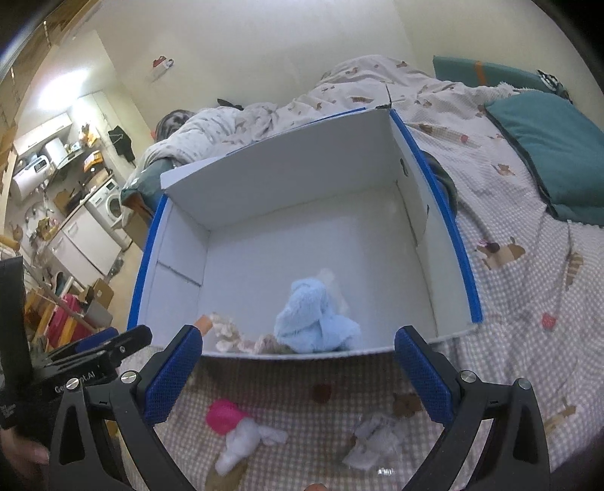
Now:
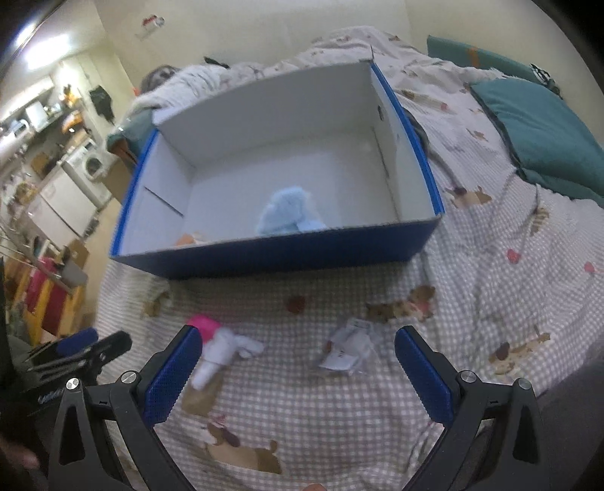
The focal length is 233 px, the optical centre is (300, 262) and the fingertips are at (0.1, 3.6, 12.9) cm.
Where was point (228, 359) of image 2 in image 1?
[251, 451]
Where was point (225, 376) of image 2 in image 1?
[249, 461]
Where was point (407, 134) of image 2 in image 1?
[438, 203]
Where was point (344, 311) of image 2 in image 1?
[370, 401]
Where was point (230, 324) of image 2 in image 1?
[253, 410]
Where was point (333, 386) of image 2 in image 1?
[355, 479]
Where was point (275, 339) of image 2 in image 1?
[299, 428]
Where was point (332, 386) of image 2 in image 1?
[353, 479]
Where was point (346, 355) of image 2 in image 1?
[369, 452]
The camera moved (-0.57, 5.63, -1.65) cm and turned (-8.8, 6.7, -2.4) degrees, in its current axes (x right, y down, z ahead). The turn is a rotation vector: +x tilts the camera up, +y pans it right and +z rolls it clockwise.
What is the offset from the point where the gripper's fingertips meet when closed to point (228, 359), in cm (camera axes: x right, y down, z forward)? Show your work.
Match in image 1: (251, 451)
Lens distortion: too large to triangulate
Estimated depth ~ 19.0 cm
Right of the camera ~ -6.5 cm
Down from the camera ~ 8.8 cm
From the fingertips = (right, down, depth) - fingertips = (-6.5, 8.8, 19.0) - (0.1, 3.6, 12.9) = (-6.6, 5.2, 6.1) cm
Between the fingers? no
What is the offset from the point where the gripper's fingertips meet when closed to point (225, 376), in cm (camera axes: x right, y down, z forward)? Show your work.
Match in image 1: (249, 461)
Lens distortion: too large to triangulate
Estimated depth ~ 20.3 cm
Right of the camera ~ -7.4 cm
Down from the camera ~ 11.3 cm
From the fingertips = (right, down, depth) - fingertips = (-7.4, 11.3, 20.3) - (0.1, 3.6, 12.9) = (-7.5, 7.7, 7.4) cm
Between the fingers? no
